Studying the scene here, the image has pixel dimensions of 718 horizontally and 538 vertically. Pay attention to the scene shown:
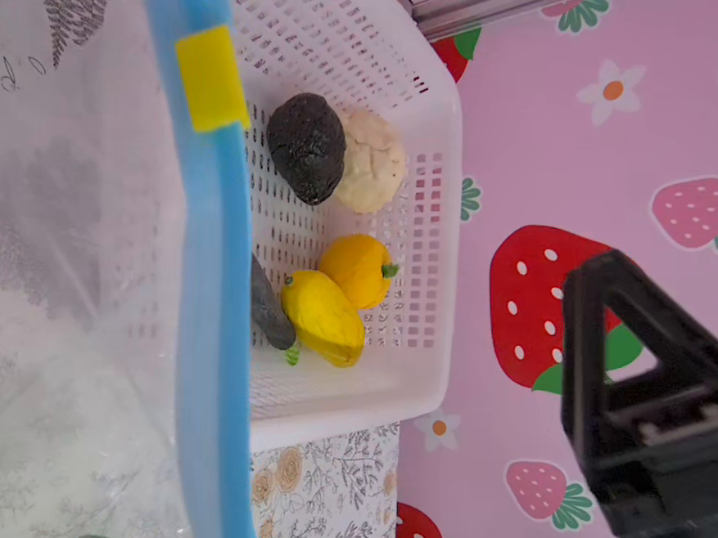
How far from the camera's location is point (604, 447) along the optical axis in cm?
22.9

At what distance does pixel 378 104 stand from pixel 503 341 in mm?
330

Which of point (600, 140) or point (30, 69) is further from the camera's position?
point (600, 140)

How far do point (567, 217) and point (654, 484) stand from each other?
498 millimetres

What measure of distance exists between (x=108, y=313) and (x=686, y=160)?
1.942ft

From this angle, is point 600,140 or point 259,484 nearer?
point 259,484

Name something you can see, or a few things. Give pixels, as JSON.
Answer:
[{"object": "zipper", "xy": [212, 367]}]

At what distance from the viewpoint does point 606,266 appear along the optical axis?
248mm

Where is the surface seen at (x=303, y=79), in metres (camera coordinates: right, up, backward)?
(-0.048, 0.132, -0.451)

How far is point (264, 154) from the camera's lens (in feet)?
1.461

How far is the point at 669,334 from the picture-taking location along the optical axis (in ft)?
0.785

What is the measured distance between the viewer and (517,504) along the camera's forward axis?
674 mm

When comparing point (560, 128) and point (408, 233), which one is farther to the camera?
point (560, 128)

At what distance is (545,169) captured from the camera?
70.8cm

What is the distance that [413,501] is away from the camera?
73.3 centimetres

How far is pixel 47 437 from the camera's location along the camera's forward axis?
0.264 meters

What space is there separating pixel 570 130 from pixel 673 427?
526mm

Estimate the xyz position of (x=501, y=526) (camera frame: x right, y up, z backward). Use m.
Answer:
(0.173, -0.302, -0.679)
